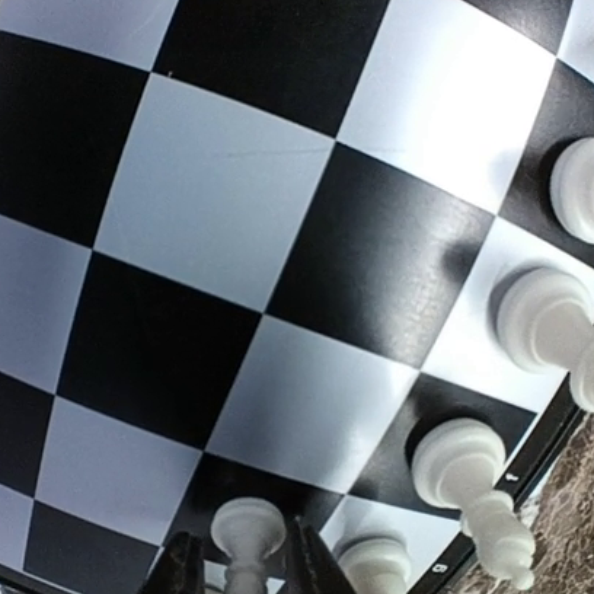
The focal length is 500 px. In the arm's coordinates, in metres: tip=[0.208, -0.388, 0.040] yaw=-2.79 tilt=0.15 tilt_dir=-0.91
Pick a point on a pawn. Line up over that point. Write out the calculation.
Pawn: at (249, 542)
Going straight down, the gripper lands at: (245, 550)
Offset right in the image ≈ 0.001 m
Offset up in the image ≈ 0.003 m
Image right, in the arm's axes = (cos(yaw), sin(yaw)) = (cos(-2.79), sin(-2.79)) = (-0.939, -0.344)
Image up, in the arm's axes = (-sin(yaw), cos(yaw)) = (0.344, -0.939)
Move = offset right × image right + offset up × image up = 0.001 × (-0.939, -0.344) + 0.003 × (0.344, -0.939) = (0.000, -0.003) m
Target = tip + move = (0.208, -0.388) + (0.000, -0.003) = (0.208, -0.391) m
Length of the move = √(0.000² + (-0.003)²) = 0.003 m
Lined up before moving (within 0.02 m)? 0.003 < 0.02, so yes
